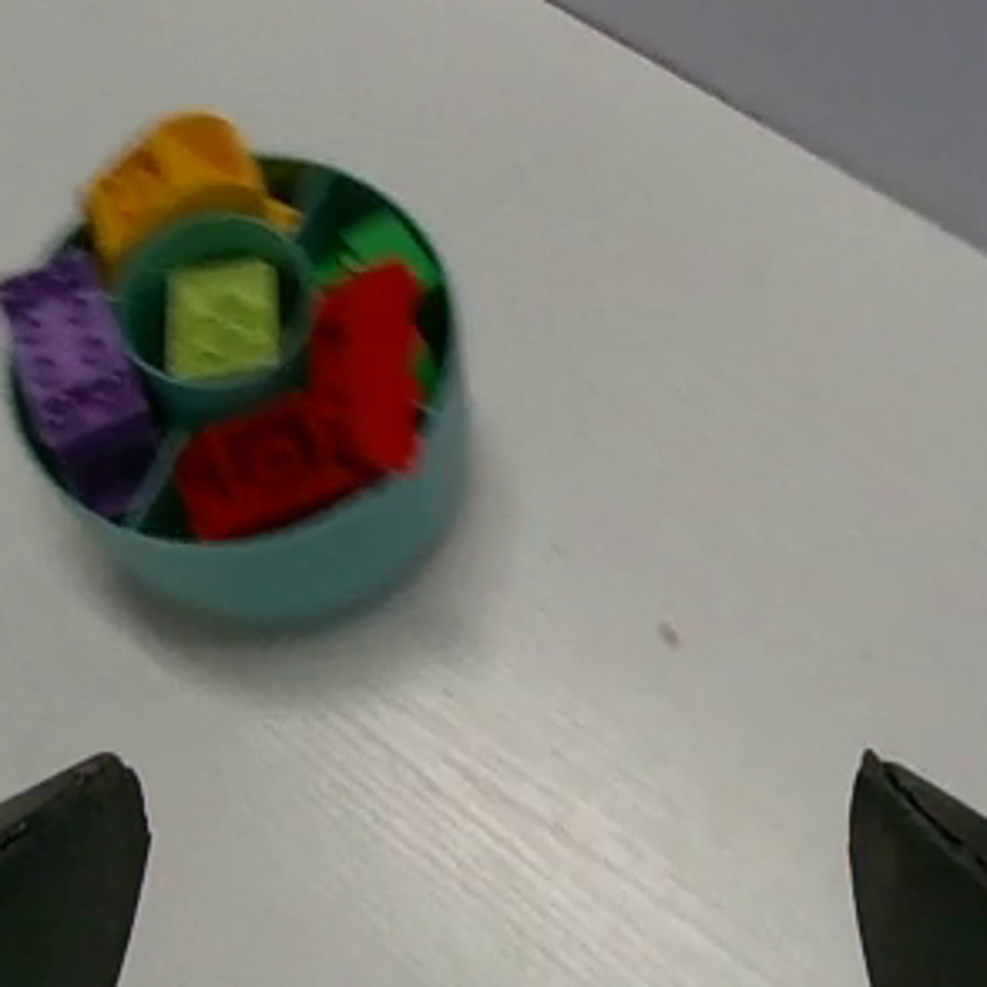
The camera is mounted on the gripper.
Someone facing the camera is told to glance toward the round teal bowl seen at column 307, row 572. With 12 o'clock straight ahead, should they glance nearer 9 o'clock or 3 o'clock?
3 o'clock
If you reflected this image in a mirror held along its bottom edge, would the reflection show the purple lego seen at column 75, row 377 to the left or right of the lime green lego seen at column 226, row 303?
left
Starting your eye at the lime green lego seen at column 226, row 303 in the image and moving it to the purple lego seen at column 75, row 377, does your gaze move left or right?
left
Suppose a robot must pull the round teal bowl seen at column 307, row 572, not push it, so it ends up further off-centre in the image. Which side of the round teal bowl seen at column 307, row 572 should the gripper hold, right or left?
left
